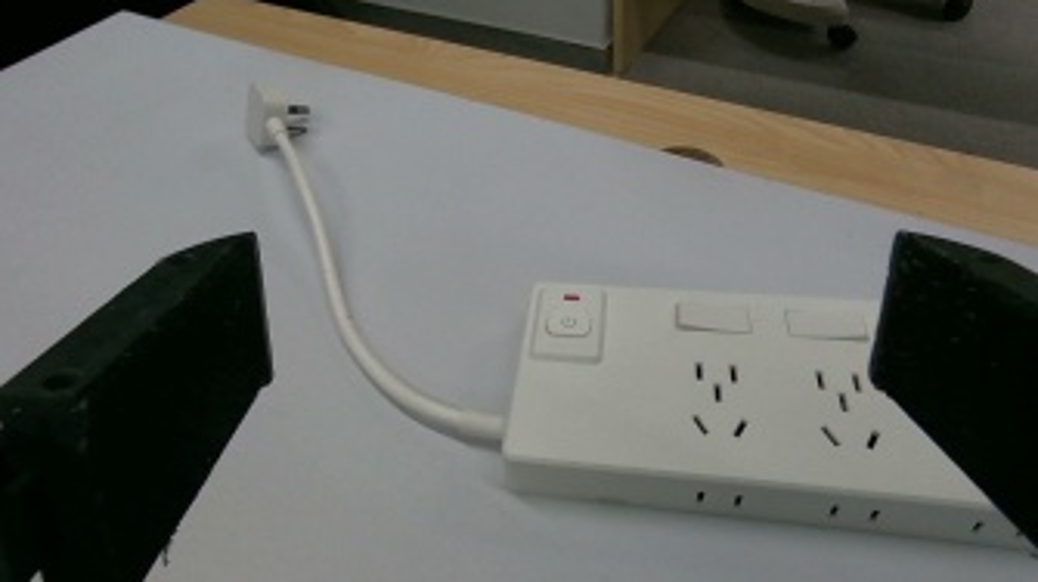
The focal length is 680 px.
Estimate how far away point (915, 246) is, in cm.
8.7
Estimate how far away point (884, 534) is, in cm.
23.0
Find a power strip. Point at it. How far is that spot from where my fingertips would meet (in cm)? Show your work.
Where the fingertips would meet: at (560, 252), depth ≈ 11.2 cm
Power strip: at (701, 407), depth ≈ 24.6 cm
Ahead = object depth - fingertip depth = 24.6 - 11.2 = 13.4 cm
Right of the fingertips ≈ 6.3 cm
Down from the fingertips ≈ 6.5 cm
Total distance = √(ahead² + right² + down²) = √(13.4² + 6.3² + 6.5²) = 16.2 cm
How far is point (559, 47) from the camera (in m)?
1.659
